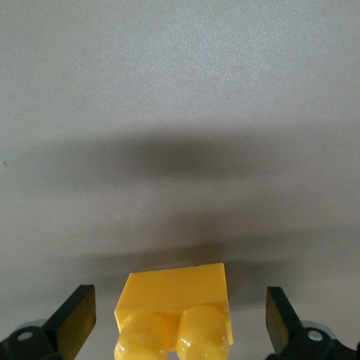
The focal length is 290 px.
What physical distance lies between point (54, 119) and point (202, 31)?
0.095 meters

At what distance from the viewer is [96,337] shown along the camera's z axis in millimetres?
209

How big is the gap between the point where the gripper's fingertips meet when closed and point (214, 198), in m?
0.058

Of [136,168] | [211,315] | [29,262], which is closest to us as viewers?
[211,315]

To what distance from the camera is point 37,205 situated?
0.604ft

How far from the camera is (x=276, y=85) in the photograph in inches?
6.16

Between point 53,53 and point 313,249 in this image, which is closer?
point 53,53

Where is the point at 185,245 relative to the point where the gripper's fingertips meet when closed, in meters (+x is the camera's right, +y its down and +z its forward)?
(0.002, -0.023, 0.022)

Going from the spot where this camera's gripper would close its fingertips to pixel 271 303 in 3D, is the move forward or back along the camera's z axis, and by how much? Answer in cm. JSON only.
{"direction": "back", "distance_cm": 2.9}

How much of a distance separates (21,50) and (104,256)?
0.417ft

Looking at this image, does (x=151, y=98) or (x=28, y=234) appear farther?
(x=28, y=234)

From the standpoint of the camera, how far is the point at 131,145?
0.560ft

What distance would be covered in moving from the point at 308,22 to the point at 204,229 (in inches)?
5.09

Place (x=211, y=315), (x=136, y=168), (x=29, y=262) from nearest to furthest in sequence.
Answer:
1. (x=211, y=315)
2. (x=136, y=168)
3. (x=29, y=262)

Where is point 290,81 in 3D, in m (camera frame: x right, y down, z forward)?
(0.061, -0.054, 0.155)

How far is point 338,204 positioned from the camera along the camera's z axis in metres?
0.172

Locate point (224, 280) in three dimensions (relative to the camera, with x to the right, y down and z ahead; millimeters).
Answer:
(27, 61, 172)

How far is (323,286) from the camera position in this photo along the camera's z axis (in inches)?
7.40

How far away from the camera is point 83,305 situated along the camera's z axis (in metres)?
0.139

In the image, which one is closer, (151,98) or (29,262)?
(151,98)

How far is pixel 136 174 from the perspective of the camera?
0.175m

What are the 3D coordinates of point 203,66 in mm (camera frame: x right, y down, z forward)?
(13, -61, 157)

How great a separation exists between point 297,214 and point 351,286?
6.8 cm

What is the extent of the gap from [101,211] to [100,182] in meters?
0.018

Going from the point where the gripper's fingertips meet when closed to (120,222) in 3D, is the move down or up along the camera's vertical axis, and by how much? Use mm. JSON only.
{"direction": "up", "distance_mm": 38}

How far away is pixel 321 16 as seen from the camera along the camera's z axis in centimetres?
14.6

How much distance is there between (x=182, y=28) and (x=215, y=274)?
0.465ft
